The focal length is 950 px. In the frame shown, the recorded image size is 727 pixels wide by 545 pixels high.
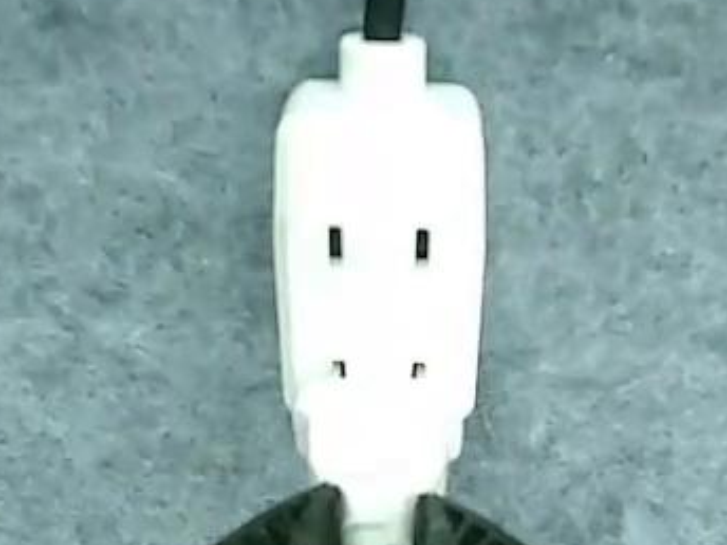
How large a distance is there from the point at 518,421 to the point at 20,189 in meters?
0.089

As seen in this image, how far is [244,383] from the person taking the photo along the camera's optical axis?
0.165 metres

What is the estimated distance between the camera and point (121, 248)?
156mm

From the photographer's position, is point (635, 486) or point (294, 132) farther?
point (635, 486)

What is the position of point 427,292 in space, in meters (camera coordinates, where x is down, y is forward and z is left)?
(0.003, 0.127, -0.009)

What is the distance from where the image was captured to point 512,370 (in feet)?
0.522

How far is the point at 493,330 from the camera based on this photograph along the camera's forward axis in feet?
0.514

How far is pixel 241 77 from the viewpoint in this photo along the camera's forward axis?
0.469 feet

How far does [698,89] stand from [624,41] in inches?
0.52

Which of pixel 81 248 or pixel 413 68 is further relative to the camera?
pixel 81 248

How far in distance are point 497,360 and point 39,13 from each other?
8.7cm

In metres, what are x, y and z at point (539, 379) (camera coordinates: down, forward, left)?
(0.018, 0.159, -0.030)

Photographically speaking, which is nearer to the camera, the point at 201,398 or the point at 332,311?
the point at 332,311

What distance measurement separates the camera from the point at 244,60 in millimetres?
142

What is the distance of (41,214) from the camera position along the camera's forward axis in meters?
0.156

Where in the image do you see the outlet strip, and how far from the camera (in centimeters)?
[379,288], 12.6 centimeters

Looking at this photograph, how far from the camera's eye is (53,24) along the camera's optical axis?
0.468 ft

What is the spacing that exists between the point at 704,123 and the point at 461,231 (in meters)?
0.043
